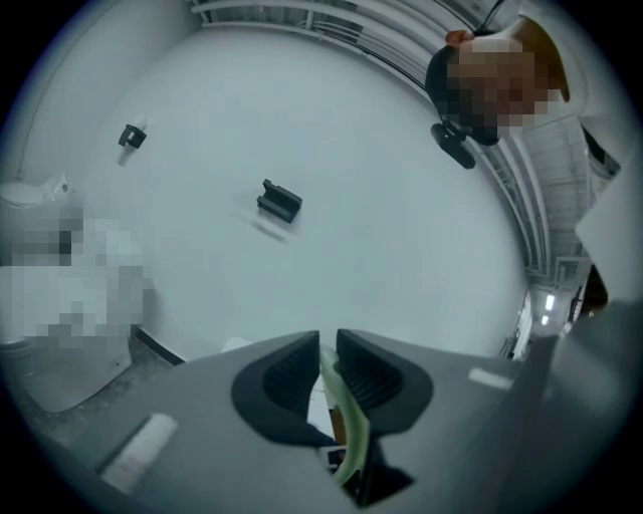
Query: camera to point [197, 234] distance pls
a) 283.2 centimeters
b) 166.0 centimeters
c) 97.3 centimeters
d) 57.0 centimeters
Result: d
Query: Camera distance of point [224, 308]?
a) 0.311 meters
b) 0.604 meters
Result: b
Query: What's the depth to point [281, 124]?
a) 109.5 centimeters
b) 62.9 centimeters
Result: b
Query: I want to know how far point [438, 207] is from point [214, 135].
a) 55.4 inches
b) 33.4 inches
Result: a
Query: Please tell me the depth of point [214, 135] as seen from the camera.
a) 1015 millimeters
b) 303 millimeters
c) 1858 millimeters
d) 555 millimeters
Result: d
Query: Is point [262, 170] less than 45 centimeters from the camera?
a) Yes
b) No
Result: b
